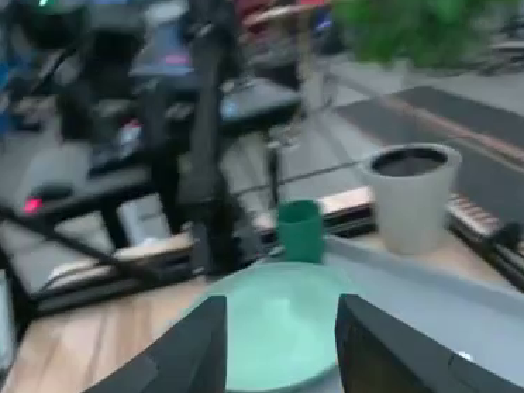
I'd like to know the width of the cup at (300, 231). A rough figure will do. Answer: 0.08 m
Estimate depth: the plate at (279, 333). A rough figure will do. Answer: 0.64 m
